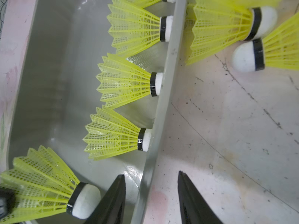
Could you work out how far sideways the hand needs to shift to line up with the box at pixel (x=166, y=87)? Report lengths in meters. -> 0.012 m to the right.
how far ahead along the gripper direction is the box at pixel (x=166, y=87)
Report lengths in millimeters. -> 32 mm.
